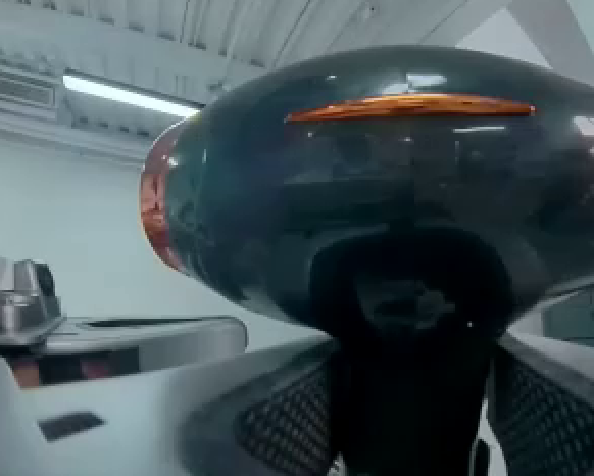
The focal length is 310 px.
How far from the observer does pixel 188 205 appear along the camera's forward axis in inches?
3.51

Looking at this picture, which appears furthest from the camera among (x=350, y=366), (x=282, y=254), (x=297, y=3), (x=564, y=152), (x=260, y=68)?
(x=260, y=68)

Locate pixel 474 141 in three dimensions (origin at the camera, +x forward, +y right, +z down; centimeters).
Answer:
(5.3, 3.5, -1.9)

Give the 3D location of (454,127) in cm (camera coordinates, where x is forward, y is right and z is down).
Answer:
(5.4, 3.1, -2.2)

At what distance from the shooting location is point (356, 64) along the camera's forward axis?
0.221ft

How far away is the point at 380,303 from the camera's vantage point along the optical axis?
0.259 ft

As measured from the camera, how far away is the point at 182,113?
95.05 inches

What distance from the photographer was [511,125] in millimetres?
50

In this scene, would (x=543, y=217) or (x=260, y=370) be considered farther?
(x=260, y=370)

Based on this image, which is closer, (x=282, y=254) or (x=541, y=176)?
(x=541, y=176)

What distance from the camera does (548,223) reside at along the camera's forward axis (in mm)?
52

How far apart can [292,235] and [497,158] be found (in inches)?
1.92

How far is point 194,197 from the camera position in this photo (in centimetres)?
8.6

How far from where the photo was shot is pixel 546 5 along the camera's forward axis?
265.6 centimetres

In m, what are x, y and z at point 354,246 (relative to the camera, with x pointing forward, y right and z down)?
(0.070, 0.013, 0.002)

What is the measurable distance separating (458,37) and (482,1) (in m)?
0.302

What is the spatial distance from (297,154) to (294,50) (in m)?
2.406

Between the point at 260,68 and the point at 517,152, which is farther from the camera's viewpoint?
the point at 260,68

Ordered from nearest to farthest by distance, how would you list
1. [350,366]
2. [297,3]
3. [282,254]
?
[282,254] < [350,366] < [297,3]

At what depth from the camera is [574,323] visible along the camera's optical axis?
899 millimetres

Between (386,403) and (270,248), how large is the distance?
0.060 meters

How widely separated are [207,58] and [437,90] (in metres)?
2.610

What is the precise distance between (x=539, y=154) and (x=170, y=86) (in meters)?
3.023
